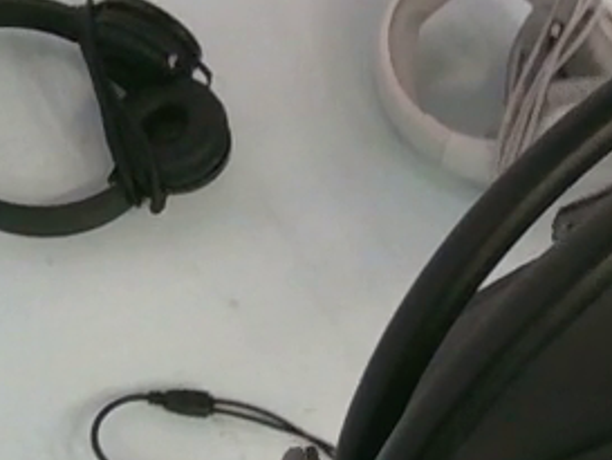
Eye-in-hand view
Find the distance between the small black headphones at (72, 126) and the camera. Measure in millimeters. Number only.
606
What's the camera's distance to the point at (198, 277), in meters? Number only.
0.574
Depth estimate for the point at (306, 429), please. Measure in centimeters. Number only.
53.9
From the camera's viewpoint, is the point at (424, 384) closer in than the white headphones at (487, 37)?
yes
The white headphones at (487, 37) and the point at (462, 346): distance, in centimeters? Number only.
66.5
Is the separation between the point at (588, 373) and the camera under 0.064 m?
no
